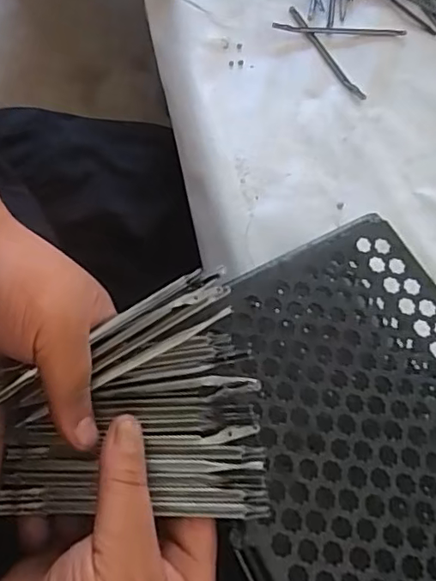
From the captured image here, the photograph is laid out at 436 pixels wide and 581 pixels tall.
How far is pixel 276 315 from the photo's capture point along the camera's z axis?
0.936 feet

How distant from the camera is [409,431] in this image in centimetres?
28.9

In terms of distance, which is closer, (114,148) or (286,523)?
(286,523)

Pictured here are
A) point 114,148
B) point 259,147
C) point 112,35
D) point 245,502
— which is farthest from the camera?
point 112,35

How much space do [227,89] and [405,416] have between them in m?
0.283

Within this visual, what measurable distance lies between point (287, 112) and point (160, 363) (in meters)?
0.272

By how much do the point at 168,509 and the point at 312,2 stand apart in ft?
1.463

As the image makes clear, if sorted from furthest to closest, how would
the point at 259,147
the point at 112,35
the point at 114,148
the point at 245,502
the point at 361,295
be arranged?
the point at 112,35 > the point at 114,148 > the point at 259,147 > the point at 361,295 > the point at 245,502

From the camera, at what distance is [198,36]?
45.2 centimetres

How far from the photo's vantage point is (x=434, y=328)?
0.305 meters

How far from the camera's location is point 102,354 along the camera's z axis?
0.863 feet

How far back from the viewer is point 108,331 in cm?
26.6

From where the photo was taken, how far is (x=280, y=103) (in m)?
0.446

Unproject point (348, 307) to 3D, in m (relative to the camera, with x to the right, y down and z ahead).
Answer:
(0.063, 0.004, 0.296)

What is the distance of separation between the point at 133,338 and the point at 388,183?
267 millimetres

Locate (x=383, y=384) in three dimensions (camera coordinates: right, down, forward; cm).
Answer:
(7.4, 3.9, 29.1)

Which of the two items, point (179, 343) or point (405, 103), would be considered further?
point (405, 103)

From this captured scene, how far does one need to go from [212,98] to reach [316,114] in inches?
3.52

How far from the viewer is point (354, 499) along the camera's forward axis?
0.905 ft

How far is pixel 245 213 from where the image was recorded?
410 mm

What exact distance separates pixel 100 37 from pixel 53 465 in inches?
37.26

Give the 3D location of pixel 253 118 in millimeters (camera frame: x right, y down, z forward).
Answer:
(31, -146, 434)

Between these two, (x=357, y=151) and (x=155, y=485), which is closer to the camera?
(x=155, y=485)
